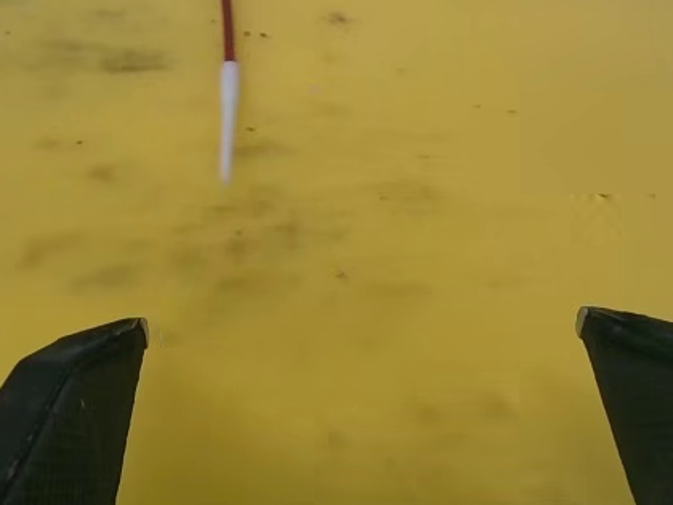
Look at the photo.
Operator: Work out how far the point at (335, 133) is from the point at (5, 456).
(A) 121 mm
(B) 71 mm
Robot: A
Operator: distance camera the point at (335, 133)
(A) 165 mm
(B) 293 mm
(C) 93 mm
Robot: A
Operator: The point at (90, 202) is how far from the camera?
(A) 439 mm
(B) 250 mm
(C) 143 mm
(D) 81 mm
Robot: C
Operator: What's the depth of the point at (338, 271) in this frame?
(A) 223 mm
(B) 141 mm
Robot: B
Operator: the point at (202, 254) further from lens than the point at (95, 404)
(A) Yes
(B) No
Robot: A
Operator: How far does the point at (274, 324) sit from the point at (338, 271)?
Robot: 20 mm
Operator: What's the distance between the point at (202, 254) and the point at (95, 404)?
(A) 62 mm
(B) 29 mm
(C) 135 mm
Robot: A
